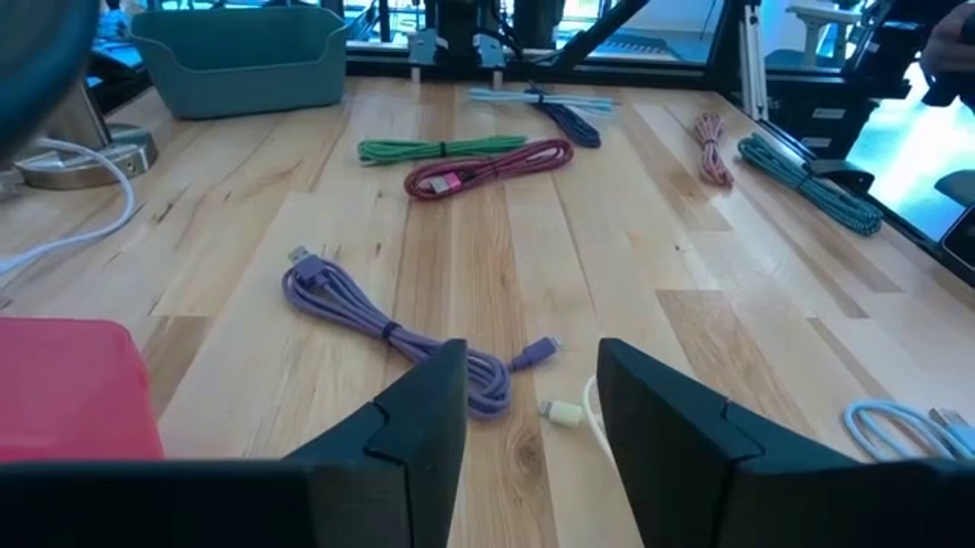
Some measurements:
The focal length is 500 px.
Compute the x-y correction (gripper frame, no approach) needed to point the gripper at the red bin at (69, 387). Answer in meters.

left by 0.148 and down by 0.032

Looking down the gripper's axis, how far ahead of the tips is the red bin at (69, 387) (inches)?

1.6

